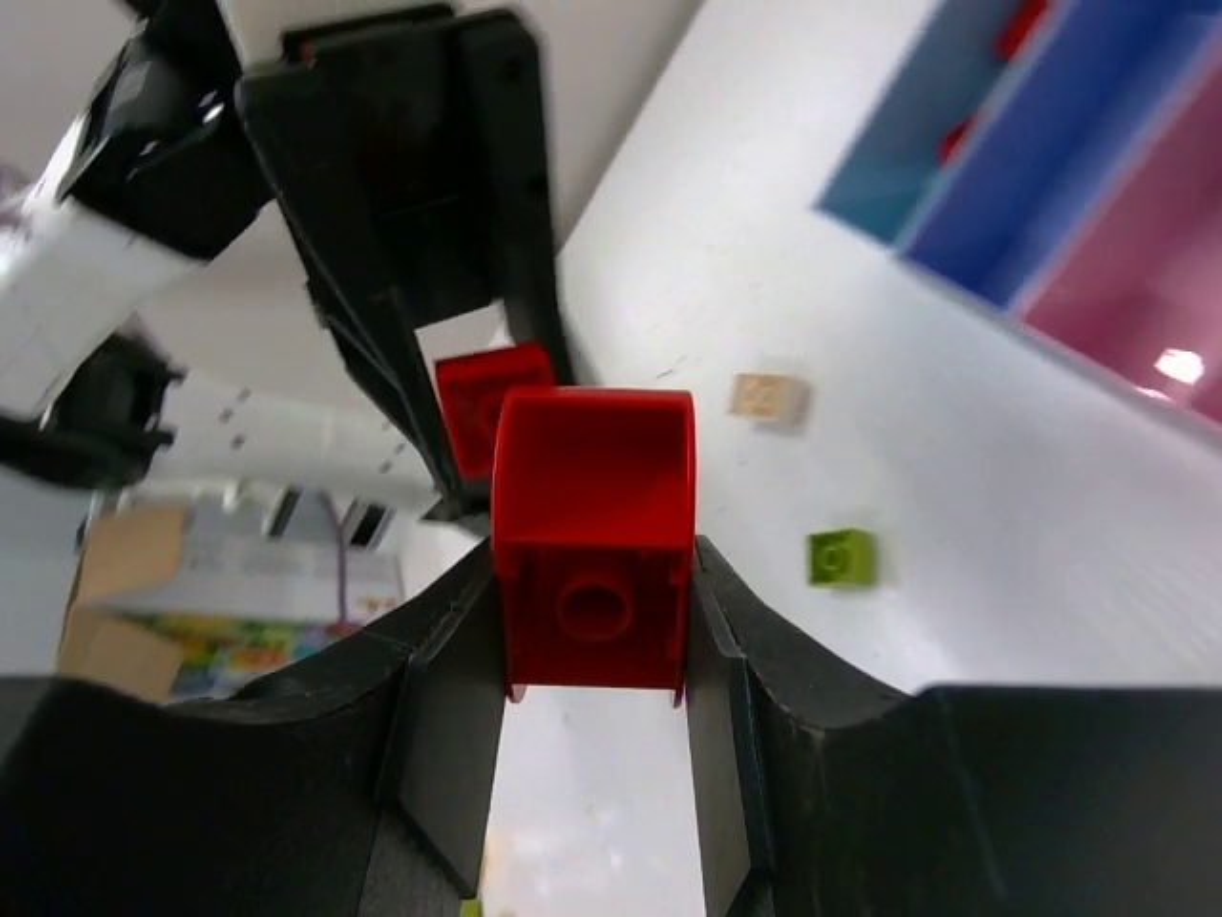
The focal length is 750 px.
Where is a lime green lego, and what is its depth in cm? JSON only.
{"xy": [837, 558], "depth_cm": 43.4}
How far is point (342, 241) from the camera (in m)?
0.200
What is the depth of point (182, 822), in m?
0.044
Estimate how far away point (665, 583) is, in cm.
13.4
